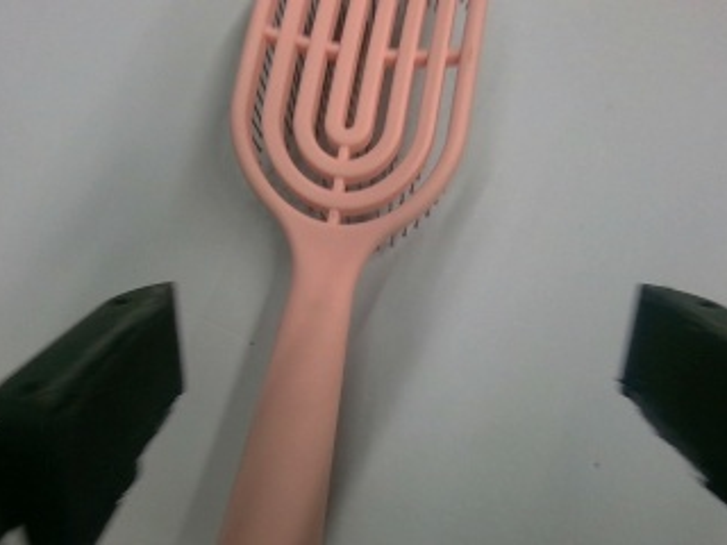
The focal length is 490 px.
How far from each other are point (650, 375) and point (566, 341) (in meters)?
0.095

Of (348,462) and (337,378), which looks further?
(348,462)

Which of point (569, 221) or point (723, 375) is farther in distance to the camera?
point (569, 221)

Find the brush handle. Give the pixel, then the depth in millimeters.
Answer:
(298, 384), 136 millimeters

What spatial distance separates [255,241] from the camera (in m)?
0.179

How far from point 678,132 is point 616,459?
0.128 m

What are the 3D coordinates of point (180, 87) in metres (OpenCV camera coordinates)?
(-0.070, -0.071, 0.188)

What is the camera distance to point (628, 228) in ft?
0.612

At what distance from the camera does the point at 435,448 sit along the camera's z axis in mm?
169

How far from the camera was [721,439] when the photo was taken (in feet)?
0.238

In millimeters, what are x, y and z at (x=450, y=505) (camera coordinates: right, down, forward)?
(30, 79, 166)

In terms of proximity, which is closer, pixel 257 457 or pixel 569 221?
pixel 257 457

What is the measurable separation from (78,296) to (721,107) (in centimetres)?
25.7

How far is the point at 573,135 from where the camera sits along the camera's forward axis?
0.631 feet

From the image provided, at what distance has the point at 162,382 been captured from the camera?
0.082 metres

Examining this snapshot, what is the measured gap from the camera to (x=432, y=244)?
0.182m

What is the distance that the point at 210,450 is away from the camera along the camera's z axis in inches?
6.55

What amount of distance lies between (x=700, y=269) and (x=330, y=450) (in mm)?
153
